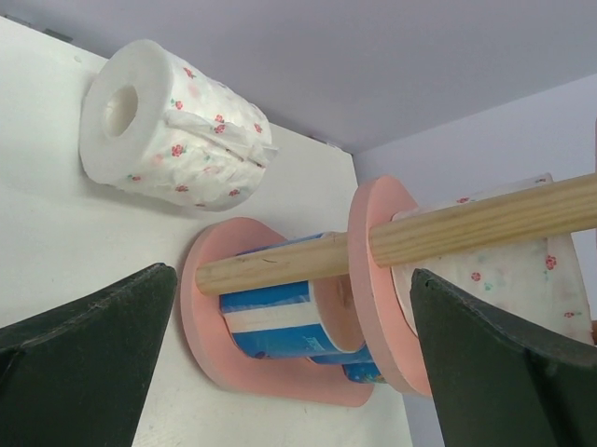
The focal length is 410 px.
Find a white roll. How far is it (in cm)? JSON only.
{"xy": [176, 146], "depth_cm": 28.2}
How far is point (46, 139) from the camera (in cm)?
29.5
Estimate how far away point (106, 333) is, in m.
0.100
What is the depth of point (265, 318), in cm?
35.4
